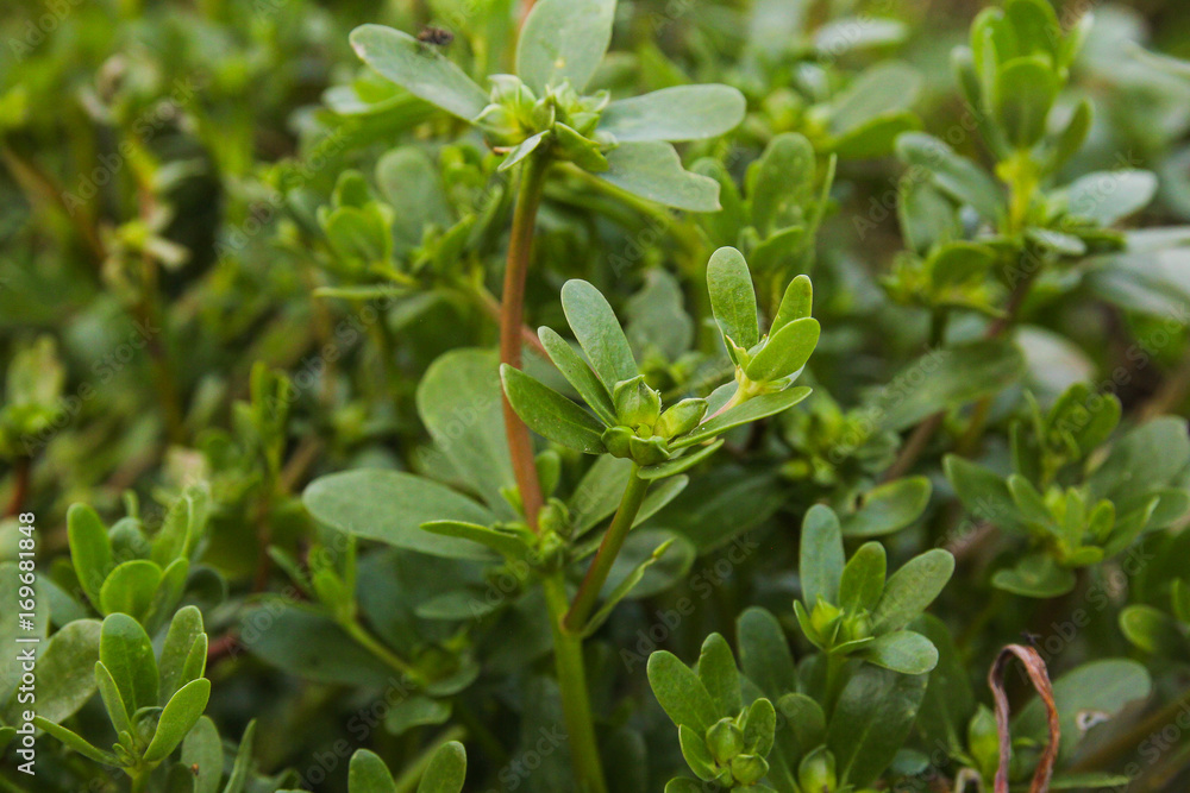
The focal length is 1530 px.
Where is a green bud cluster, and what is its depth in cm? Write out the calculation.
Position in the image: (546, 119)
Endpoints: (489, 104), (613, 140)
Size in pixels = sqrt((613 - 489)**2 + (140 - 104)**2) = 129 px
True size ~ 1.5 cm
Depth = focal length * true size / size in pixels = 1530 * 1.5 / 129 = 17.8 cm
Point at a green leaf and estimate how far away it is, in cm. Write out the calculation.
Position in the image: (395, 510)
Endpoints: (305, 491), (490, 522)
Size in pixels = sqrt((490 - 305)**2 + (522 - 491)**2) = 188 px
True size ~ 2.3 cm
Depth = focal length * true size / size in pixels = 1530 * 2.3 / 188 = 18.7 cm
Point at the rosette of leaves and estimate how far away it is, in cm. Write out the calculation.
Position in the image: (642, 403)
Endpoints: (518, 413), (818, 334)
Size in pixels = sqrt((818 - 518)**2 + (413 - 334)**2) = 310 px
True size ~ 3.3 cm
Depth = focal length * true size / size in pixels = 1530 * 3.3 / 310 = 16.3 cm
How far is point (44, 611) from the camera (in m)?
0.182
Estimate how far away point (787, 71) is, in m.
0.243
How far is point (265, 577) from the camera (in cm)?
22.1
